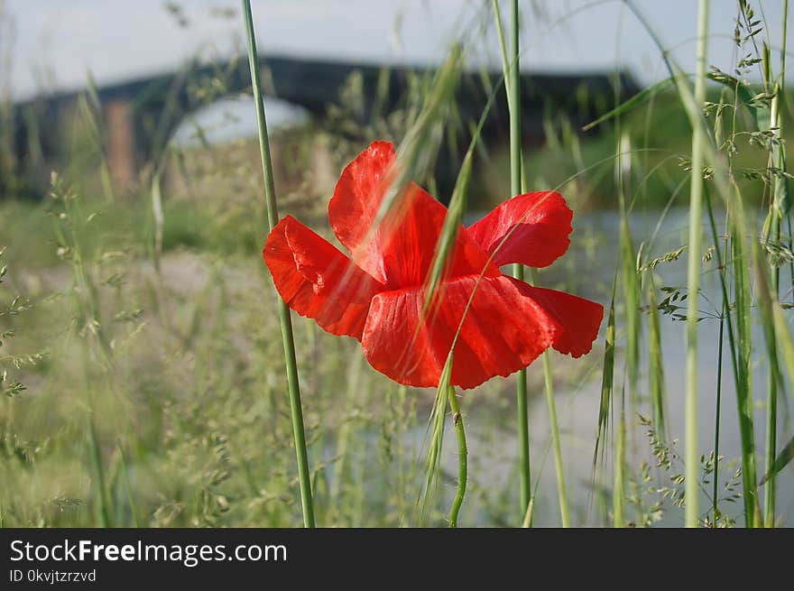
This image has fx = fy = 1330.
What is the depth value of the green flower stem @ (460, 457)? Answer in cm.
32.2 centimetres.
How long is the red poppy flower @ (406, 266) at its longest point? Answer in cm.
8.5 centimetres.
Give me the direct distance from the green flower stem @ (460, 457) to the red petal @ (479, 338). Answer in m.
0.029 metres.
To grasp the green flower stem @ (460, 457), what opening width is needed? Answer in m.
0.002 metres.
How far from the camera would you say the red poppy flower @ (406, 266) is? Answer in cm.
33.6 centimetres.
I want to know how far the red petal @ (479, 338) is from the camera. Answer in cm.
31.9 centimetres.
